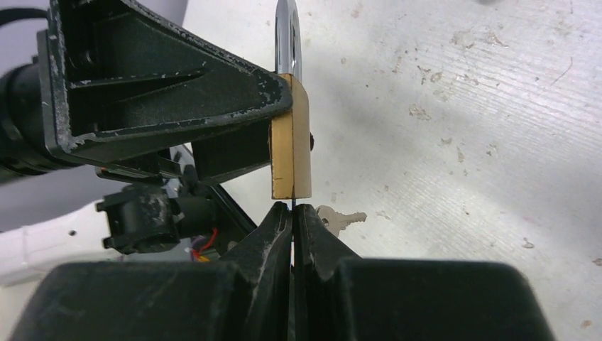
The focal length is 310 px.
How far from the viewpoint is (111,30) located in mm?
128

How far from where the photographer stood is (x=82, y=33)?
0.401ft

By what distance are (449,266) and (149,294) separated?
0.106 feet

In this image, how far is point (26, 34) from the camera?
0.46 m

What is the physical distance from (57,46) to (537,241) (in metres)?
0.30

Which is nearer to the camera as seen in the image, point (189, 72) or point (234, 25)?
point (189, 72)

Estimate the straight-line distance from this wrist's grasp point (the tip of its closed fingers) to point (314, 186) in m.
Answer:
0.21

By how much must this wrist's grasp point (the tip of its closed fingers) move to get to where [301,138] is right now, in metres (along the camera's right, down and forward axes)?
(0.004, -0.032, -0.016)

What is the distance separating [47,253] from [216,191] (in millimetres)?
215

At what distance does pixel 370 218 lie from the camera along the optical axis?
30.7 centimetres

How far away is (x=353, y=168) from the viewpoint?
318 millimetres

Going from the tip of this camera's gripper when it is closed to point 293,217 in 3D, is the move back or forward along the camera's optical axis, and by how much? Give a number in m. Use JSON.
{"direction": "back", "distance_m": 0.020}

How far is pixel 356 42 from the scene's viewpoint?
0.31 metres

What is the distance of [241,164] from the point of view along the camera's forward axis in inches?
7.57

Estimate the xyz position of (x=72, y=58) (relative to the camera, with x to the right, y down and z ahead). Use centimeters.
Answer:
(-8.5, -4.2, 11.5)

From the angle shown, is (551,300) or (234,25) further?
(234,25)

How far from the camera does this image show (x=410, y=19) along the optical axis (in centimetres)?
27.4

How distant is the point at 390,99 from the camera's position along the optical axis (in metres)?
0.29

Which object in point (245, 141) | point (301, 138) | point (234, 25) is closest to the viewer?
point (301, 138)

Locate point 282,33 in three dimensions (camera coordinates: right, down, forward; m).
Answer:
(-0.007, -0.060, 0.134)

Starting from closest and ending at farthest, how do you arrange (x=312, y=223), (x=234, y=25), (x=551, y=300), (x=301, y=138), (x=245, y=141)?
(x=312, y=223) < (x=301, y=138) < (x=245, y=141) < (x=551, y=300) < (x=234, y=25)

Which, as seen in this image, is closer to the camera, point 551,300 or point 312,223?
point 312,223

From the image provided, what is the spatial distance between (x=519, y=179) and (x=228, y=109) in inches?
8.58

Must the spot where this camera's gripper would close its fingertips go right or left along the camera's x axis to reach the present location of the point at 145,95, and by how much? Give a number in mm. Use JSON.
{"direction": "left", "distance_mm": 58}

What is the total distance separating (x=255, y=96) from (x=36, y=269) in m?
0.38

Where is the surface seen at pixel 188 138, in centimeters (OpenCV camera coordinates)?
(-4.4, -1.2, 12.2)

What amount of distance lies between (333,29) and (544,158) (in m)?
0.23
